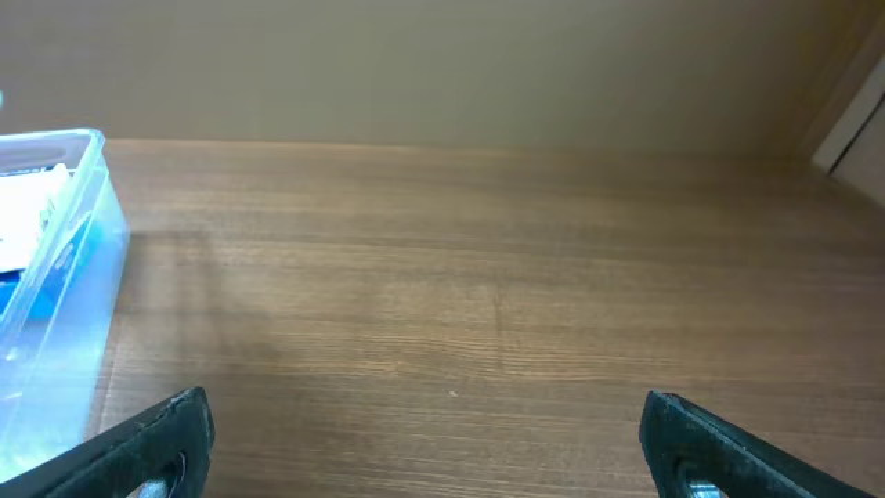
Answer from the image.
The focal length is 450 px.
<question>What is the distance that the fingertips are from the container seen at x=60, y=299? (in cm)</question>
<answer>27 centimetres</answer>
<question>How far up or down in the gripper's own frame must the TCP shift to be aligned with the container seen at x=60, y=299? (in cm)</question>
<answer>down 6 centimetres</answer>
